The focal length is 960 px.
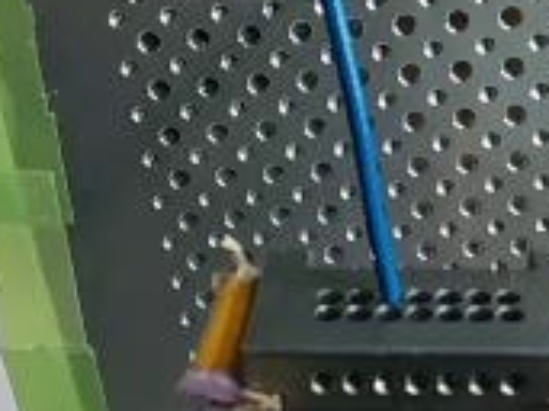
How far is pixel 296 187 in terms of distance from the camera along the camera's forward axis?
0.405 metres

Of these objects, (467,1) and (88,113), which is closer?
(467,1)

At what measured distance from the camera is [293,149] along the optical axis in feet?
1.304

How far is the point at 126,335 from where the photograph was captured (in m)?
0.456

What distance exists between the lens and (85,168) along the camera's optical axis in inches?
16.39

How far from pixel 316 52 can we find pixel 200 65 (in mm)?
46

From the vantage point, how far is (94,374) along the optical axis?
0.470m

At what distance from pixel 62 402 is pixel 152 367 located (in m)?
0.051

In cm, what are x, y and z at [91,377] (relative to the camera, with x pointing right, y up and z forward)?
(-8.4, -8.0, 47.1)

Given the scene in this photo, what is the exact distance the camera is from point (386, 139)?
0.385 m

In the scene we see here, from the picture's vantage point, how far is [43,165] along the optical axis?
0.419 meters

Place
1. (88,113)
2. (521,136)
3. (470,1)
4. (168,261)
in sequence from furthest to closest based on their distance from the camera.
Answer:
(168,261) > (88,113) > (521,136) > (470,1)

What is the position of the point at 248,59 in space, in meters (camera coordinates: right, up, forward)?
(-0.010, 0.057, 0.378)

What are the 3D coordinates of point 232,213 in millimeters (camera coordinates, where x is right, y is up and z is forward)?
(-17, -3, 416)

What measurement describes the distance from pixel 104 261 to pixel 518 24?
0.207 metres

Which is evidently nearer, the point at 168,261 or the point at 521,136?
the point at 521,136

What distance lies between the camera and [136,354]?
46.0 centimetres

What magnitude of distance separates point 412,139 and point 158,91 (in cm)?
10.4

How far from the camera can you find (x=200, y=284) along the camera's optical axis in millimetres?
434

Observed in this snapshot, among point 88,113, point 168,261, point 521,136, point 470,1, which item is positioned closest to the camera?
point 470,1

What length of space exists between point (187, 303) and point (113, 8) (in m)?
0.136

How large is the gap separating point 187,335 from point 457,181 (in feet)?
0.477

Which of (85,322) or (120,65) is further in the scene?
(85,322)
